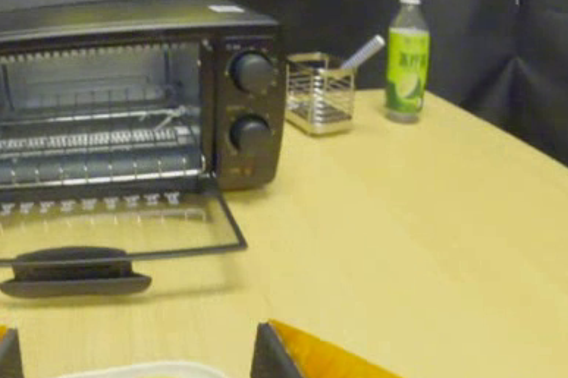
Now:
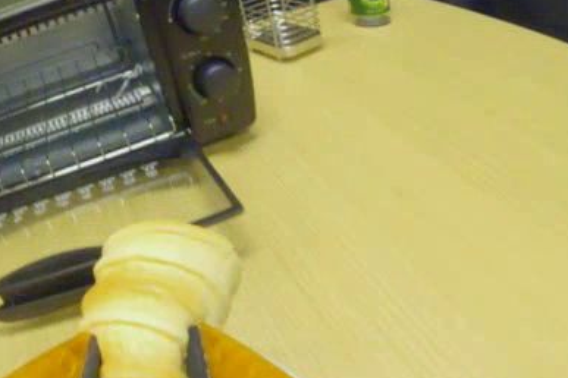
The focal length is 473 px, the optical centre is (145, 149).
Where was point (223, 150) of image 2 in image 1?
[239, 199]
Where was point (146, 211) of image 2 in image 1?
[156, 235]
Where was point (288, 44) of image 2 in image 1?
[319, 122]
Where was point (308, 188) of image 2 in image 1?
[302, 243]
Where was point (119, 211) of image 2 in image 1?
[134, 228]
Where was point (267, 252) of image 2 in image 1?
[256, 290]
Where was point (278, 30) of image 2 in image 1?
[314, 106]
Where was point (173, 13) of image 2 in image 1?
[231, 68]
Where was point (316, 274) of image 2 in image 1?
[289, 314]
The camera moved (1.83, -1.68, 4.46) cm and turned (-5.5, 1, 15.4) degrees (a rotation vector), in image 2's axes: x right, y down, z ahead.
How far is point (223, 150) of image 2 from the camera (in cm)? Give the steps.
Same point in image 1: (239, 199)
Lens distortion: too large to triangulate
Estimated depth ≈ 43.1 cm
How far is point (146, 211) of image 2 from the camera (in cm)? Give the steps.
Same point in image 1: (156, 235)
Lens distortion: too large to triangulate
Estimated depth ≈ 37.9 cm
